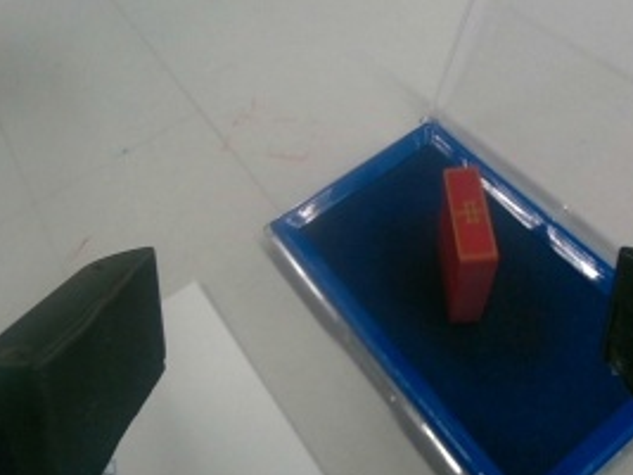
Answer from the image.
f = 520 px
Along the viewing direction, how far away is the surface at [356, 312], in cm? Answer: It's 17.6cm away.
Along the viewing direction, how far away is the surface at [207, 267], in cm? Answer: It's 21.5cm away.
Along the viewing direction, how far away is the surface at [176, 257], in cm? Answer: It's 22.1cm away.
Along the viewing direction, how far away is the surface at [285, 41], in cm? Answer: It's 28.5cm away.
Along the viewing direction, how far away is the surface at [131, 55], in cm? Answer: It's 30.0cm away.
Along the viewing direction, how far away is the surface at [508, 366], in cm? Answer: It's 15.8cm away.
